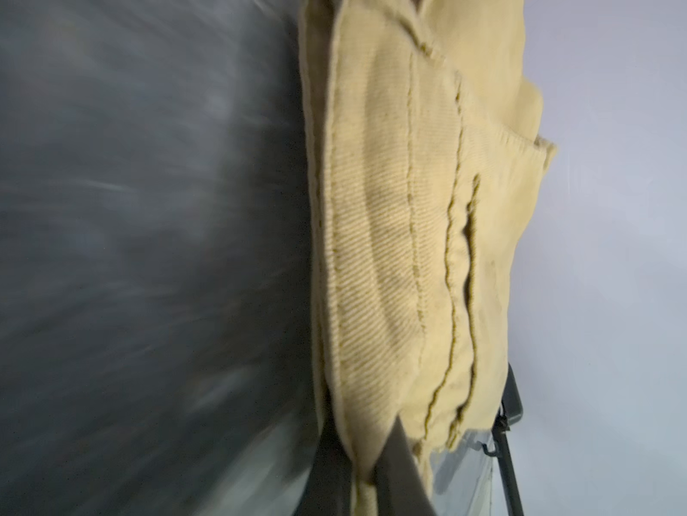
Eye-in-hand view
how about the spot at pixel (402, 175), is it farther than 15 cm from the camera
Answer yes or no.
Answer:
no
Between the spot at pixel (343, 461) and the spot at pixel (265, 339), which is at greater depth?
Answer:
That would be the spot at pixel (265, 339).
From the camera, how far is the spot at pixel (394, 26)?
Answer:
I'd say 7.9 cm.
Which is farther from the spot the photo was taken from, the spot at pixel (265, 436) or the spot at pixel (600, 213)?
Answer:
The spot at pixel (600, 213) is farther.
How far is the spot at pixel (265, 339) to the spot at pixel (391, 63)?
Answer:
Estimated: 8.5 cm.
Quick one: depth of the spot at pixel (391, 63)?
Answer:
The depth is 7.8 cm.
